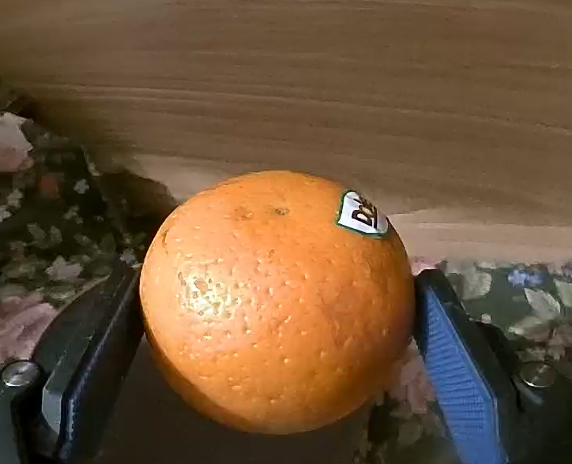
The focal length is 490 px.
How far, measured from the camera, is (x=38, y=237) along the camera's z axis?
327 millimetres

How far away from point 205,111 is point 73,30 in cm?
11.6

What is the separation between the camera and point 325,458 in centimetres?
21.8

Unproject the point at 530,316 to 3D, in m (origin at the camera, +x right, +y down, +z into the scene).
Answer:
(0.163, 0.061, 0.298)

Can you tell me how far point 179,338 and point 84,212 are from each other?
0.284 meters

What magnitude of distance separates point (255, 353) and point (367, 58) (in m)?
0.238

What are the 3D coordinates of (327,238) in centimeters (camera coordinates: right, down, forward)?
(0.8, 0.1, 9.7)

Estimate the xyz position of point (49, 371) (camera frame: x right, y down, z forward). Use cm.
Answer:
(-4.0, 2.5, 7.5)

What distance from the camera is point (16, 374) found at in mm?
72

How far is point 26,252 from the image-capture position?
1.083 feet

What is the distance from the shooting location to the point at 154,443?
234mm

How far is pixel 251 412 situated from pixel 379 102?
0.804ft

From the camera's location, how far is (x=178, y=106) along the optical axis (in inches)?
12.96

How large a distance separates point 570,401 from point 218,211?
0.077 metres

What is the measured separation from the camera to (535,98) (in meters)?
0.272

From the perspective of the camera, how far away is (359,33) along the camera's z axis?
273mm

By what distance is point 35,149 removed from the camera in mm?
310

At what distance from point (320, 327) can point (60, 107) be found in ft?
1.113

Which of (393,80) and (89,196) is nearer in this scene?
(393,80)

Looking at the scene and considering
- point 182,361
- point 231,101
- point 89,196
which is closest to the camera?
point 182,361

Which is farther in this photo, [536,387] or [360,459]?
[360,459]

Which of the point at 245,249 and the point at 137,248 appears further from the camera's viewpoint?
the point at 137,248

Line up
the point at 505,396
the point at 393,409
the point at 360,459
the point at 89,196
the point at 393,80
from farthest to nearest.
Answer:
the point at 89,196, the point at 393,80, the point at 393,409, the point at 360,459, the point at 505,396
